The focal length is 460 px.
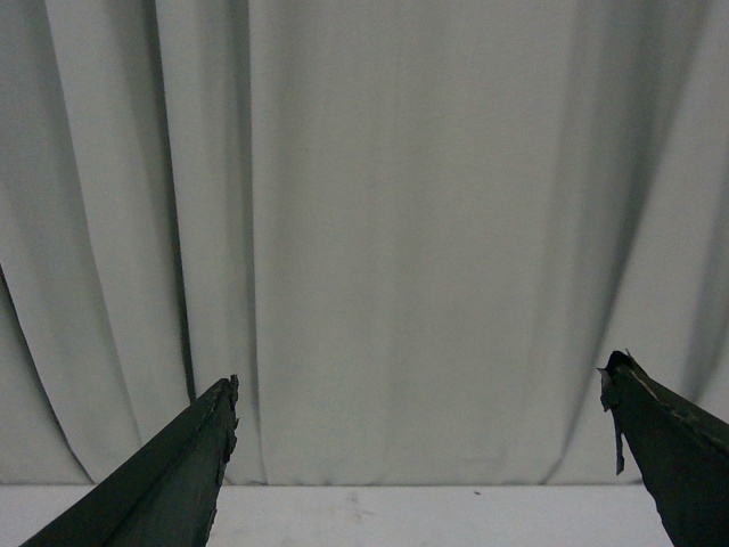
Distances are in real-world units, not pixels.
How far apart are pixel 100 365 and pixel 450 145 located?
0.400 m

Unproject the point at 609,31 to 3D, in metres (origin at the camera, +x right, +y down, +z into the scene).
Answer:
(0.179, -0.181, 0.329)

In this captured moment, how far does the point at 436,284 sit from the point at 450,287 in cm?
1.3

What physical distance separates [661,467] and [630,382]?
0.016 metres

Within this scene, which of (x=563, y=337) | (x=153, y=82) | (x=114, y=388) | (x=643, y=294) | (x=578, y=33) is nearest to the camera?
(x=578, y=33)

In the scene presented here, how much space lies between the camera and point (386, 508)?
20.05 inches

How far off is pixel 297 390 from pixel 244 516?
16.9cm

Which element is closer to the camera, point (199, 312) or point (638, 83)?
point (638, 83)

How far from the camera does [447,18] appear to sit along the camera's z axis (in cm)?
31.8

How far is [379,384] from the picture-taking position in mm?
459

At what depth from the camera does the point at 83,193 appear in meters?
0.367

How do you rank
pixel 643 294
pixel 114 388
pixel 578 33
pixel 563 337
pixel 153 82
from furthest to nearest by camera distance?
pixel 114 388 → pixel 563 337 → pixel 643 294 → pixel 153 82 → pixel 578 33

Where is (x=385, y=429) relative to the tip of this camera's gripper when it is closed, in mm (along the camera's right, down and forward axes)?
(14, 139, 388)

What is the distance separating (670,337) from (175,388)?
48.0cm

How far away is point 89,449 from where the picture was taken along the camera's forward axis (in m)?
0.509

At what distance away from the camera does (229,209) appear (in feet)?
1.251

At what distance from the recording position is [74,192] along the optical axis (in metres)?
0.385

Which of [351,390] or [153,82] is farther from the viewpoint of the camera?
[351,390]

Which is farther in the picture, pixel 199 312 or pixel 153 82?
pixel 199 312

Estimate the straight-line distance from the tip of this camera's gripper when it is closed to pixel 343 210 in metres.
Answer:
0.291

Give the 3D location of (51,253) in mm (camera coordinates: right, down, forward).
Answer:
(-282, -23, 404)

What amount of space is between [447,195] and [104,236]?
29.1cm

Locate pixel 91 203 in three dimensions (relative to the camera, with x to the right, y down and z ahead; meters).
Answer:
(-0.225, -0.062, 0.370)

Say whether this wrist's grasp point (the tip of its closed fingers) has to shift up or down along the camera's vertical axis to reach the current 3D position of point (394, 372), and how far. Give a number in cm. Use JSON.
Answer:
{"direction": "down", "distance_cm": 7.0}

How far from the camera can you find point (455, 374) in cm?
45.2

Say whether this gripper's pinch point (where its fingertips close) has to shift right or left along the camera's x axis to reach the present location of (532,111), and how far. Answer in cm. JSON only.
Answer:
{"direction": "right", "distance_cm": 12.0}

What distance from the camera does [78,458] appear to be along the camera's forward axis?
1.713 feet
